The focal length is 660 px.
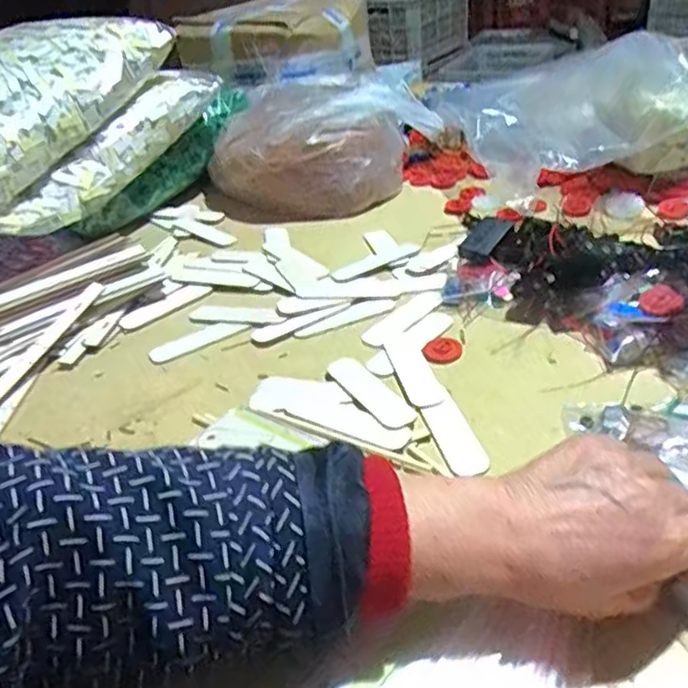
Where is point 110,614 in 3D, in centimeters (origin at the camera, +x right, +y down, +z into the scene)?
(-9.1, 10.6, 26.0)

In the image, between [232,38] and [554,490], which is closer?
[554,490]

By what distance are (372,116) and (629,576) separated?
0.654 m

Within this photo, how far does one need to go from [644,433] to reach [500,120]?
45.7cm

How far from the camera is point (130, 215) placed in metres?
0.829

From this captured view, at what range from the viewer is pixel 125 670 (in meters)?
0.270

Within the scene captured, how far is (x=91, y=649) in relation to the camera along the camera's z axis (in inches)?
10.29

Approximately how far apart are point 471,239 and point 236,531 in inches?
17.61

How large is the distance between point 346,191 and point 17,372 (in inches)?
16.40

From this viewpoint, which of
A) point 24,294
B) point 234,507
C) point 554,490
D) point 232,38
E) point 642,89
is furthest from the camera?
point 232,38

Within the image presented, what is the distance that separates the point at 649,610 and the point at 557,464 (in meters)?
0.097

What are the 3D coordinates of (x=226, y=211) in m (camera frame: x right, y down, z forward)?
(-0.153, -0.172, 0.864)

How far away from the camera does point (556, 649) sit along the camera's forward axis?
0.335 meters

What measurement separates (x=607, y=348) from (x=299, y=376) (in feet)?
0.838

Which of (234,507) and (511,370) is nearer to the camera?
(234,507)

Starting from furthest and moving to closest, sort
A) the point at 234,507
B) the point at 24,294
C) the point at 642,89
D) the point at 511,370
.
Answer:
1. the point at 642,89
2. the point at 24,294
3. the point at 511,370
4. the point at 234,507

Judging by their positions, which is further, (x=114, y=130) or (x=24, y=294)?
(x=114, y=130)

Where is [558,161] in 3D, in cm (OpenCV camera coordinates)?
(21.8, -18.5, 67.5)

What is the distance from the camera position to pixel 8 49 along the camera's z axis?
72.2 centimetres

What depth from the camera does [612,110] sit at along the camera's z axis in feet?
2.497

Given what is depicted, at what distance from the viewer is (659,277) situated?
57.0 centimetres

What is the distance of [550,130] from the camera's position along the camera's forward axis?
0.790 metres

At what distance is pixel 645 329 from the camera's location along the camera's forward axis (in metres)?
0.533
